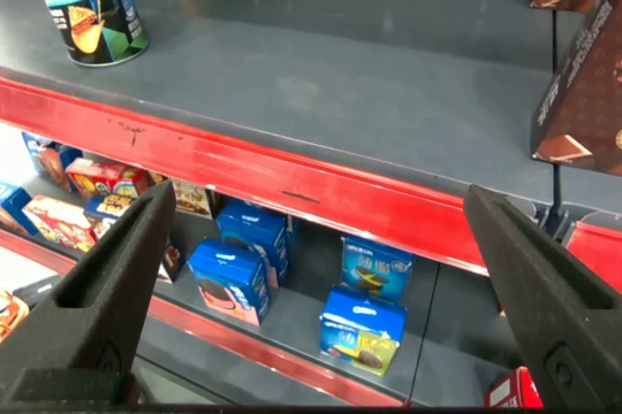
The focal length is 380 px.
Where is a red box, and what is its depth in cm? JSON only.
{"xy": [101, 178], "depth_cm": 67.0}
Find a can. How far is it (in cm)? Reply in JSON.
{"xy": [98, 23], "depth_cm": 29.1}
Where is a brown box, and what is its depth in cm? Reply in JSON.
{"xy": [600, 115], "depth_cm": 18.4}
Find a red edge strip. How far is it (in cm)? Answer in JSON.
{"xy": [321, 378], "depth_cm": 58.0}
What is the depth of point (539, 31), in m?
0.316
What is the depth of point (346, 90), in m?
0.274
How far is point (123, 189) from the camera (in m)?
0.681
